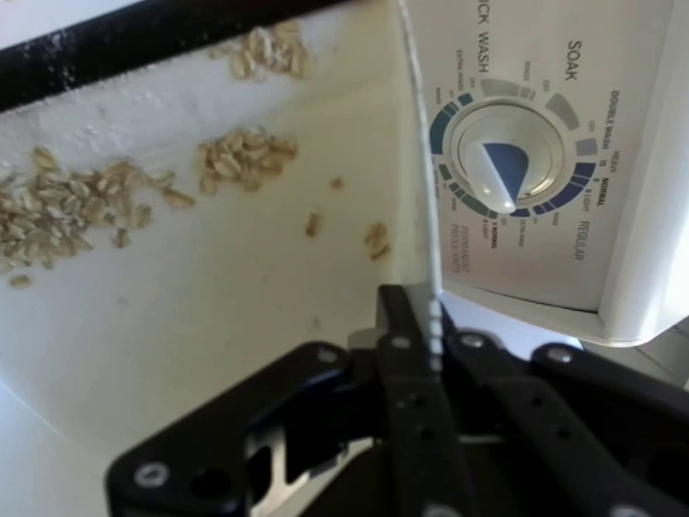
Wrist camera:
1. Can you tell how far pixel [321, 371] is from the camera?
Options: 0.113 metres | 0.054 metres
0.113 metres
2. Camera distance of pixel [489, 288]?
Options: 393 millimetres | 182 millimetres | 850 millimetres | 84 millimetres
393 millimetres
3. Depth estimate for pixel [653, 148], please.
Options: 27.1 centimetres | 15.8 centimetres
27.1 centimetres
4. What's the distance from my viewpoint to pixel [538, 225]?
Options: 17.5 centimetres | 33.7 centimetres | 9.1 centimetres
33.7 centimetres
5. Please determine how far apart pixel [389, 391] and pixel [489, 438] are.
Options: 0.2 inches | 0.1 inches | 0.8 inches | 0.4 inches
0.8 inches
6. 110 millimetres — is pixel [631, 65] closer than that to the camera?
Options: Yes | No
No
